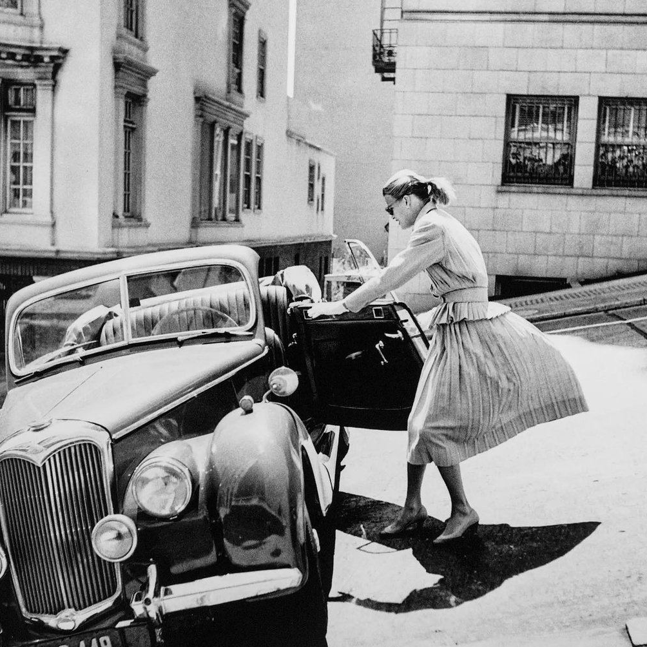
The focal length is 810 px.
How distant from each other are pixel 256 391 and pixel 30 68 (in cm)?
807

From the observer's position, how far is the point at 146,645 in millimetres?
2944

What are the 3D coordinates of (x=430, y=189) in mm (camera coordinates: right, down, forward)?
(511, -639, 3882)

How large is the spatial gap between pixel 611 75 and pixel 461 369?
7.24 metres

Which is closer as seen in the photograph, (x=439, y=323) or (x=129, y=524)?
(x=129, y=524)

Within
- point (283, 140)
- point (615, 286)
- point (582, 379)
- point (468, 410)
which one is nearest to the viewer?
point (468, 410)

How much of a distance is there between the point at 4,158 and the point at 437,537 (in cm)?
882

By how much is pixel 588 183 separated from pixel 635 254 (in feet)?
3.40

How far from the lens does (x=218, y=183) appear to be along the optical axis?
37.9 feet

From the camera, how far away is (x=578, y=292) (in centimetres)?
941

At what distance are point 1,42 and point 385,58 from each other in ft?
16.9

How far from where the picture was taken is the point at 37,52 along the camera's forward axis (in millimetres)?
10280

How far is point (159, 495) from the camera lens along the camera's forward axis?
2.94 m

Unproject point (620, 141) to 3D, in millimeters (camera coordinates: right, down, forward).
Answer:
(3639, -2230, 10010)

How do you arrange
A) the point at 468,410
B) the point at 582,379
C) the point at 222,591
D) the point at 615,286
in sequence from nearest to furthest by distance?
the point at 222,591 < the point at 468,410 < the point at 582,379 < the point at 615,286

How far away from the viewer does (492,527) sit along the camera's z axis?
4012 mm

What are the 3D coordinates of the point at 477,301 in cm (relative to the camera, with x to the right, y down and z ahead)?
(72, -10, 380)

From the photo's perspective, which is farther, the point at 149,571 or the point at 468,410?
the point at 468,410

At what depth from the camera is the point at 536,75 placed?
9840 millimetres

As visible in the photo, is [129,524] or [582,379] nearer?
[129,524]

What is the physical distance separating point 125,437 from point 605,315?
669cm

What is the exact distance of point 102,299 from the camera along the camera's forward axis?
414cm

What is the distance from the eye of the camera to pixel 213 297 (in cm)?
421
